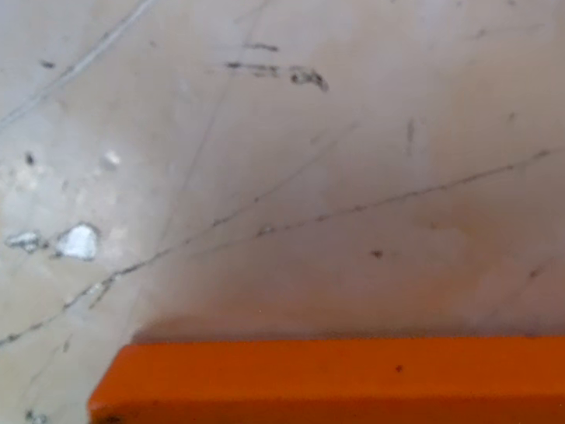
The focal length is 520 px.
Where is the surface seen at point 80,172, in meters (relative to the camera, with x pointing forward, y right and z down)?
(0.093, -0.033, -0.007)

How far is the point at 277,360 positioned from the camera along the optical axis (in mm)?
93

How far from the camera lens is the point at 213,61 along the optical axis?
0.279ft

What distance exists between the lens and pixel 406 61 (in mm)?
82

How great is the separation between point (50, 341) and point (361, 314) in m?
0.057

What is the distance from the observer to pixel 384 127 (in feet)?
0.281

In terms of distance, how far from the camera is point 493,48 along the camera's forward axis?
7.9cm

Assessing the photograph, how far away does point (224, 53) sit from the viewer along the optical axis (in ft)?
0.277

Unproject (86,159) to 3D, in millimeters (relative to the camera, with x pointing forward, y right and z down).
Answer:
(93, -32, -9)

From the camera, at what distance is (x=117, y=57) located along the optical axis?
0.087 m

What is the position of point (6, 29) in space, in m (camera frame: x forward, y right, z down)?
(0.087, -0.043, -0.027)

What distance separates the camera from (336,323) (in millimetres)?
98

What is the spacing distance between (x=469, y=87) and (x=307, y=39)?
0.028m

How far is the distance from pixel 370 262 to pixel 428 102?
0.028 m

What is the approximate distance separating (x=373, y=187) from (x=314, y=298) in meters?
0.022

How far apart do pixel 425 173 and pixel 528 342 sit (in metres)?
0.033

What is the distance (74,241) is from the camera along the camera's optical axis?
0.098 metres
